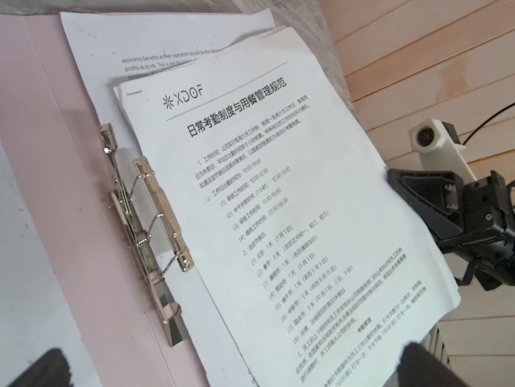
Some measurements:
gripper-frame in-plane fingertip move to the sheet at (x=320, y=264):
Right: 7.8 centimetres, then down: 11.0 centimetres.
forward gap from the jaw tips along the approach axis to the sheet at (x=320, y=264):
16.5 centimetres.
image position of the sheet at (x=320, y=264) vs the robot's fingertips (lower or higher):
Higher.
